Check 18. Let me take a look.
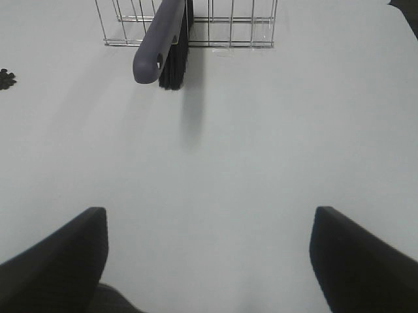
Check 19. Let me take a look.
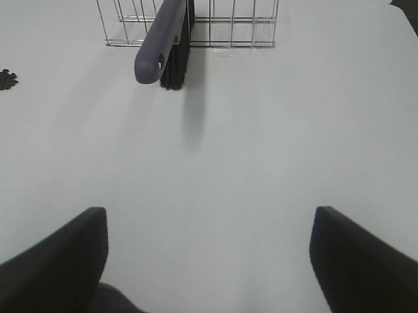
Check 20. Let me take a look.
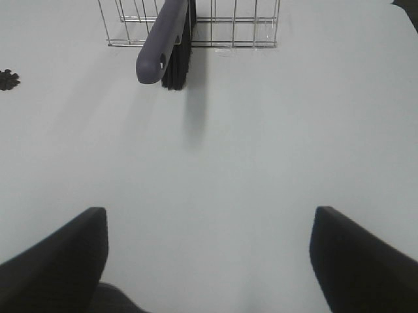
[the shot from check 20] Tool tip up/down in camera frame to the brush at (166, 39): up
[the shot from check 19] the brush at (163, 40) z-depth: 37.0cm
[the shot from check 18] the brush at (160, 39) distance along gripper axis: 28.7cm
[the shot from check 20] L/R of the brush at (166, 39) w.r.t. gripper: left
